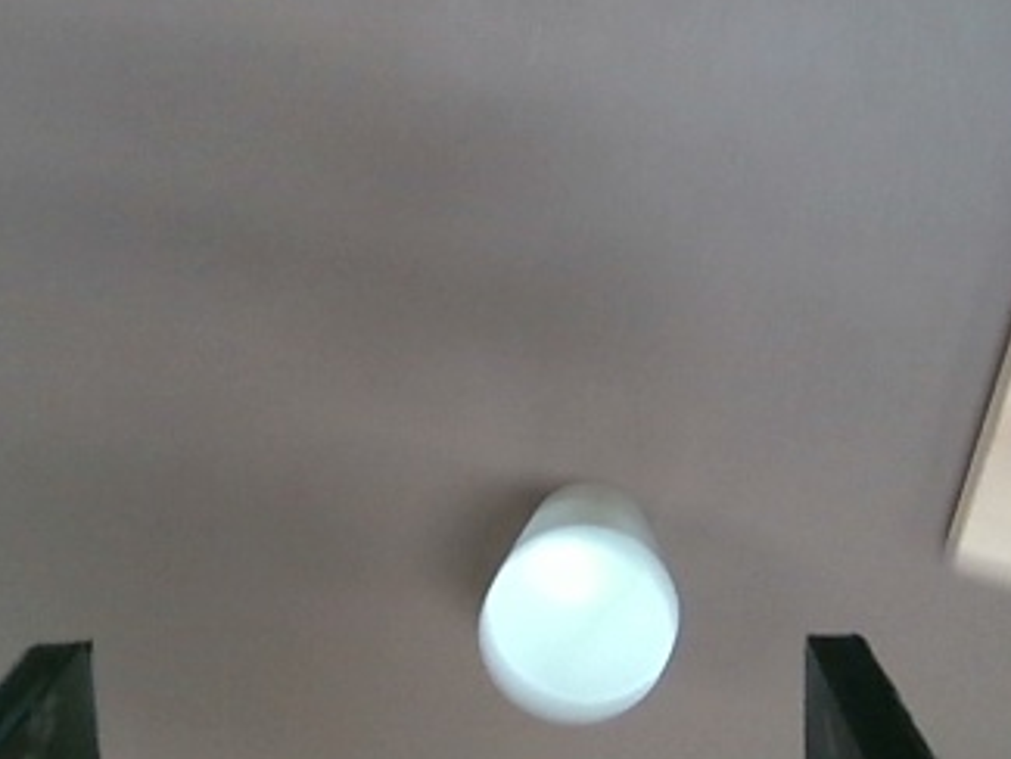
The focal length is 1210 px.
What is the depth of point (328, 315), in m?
0.557
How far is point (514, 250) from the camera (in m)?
0.547
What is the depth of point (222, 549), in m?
0.574
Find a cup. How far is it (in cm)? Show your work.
Pixel: (583, 611)
Edges: (503, 560), (671, 660)
Span in pixels = √((671 − 503)² + (660 − 560)²) = 196 px
Physical span ≈ 7.8 cm
Distance from the camera = focal length × physical span ÷ span in pixels = 1210 × 7.8 ÷ 196 = 48.2 cm
